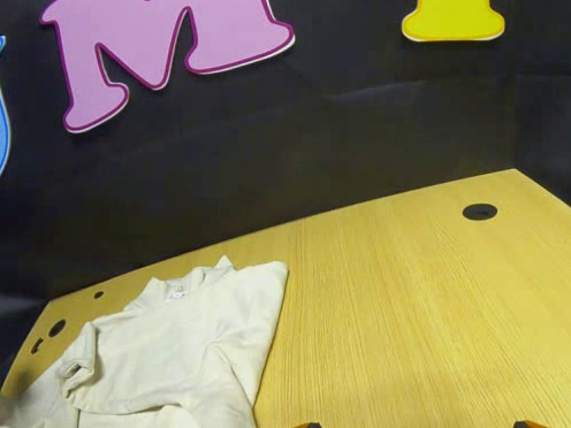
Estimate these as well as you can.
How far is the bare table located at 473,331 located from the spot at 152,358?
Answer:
About 0.405 m.
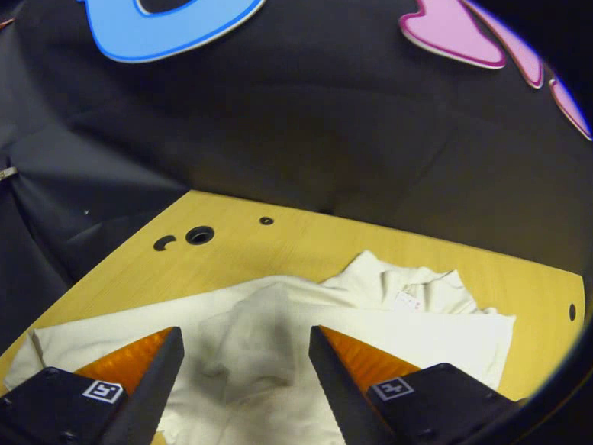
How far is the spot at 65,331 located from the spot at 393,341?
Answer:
About 0.437 m.
